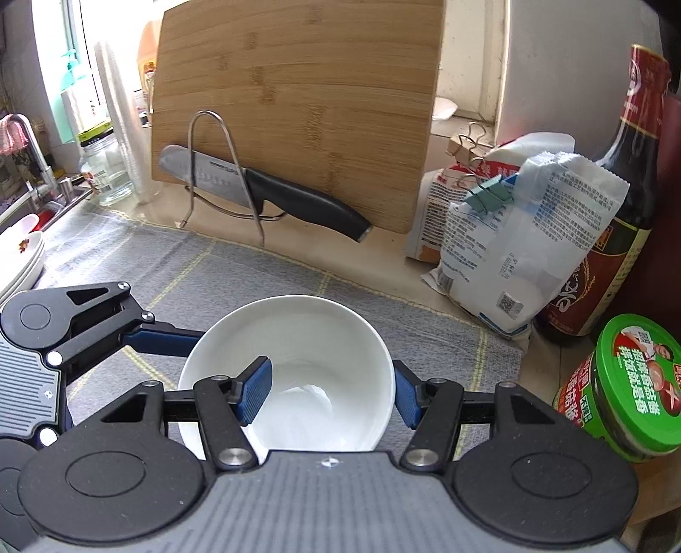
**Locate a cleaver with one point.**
(264, 192)

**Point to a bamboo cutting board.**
(298, 98)

